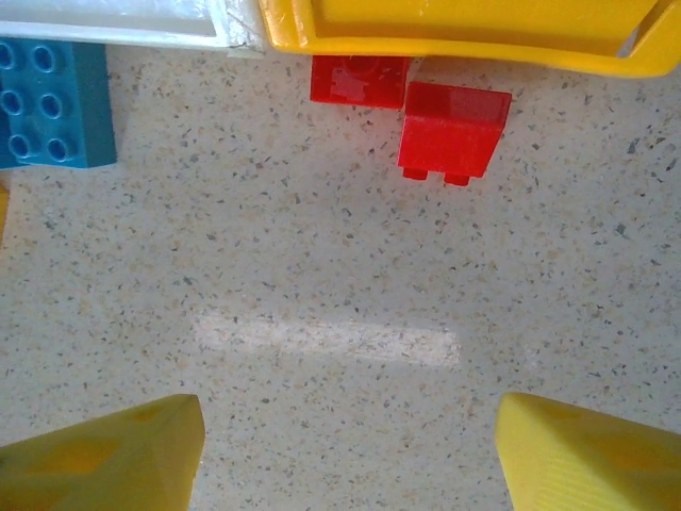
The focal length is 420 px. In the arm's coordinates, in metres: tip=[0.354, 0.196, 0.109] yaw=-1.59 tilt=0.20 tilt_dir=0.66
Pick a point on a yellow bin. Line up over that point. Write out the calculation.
Yellow bin: at (458, 31)
Where the gripper would land: (374, 272)
Gap right in the image ~ 0.025 m
Gap up in the image ~ 0.088 m
Image right, in the arm's axes = (cos(yaw), sin(yaw)) = (cos(-1.59), sin(-1.59)) = (-0.019, -1.000)
Image up, in the arm's axes = (-sin(yaw), cos(yaw)) = (1.000, -0.019)
Move = gap right * image right + gap up * image up = 0.025 * (-0.019, -1.000) + 0.088 * (1.000, -0.019) = (0.088, -0.027) m
Target = tip + move = (0.354, 0.196) + (0.088, -0.027) = (0.442, 0.169) m
Length of the move = sqrt(0.088**2 + (-0.027)**2) = 0.092 m
Lined up before moving (within 0.02 m)? 0.092 >= 0.02, so no
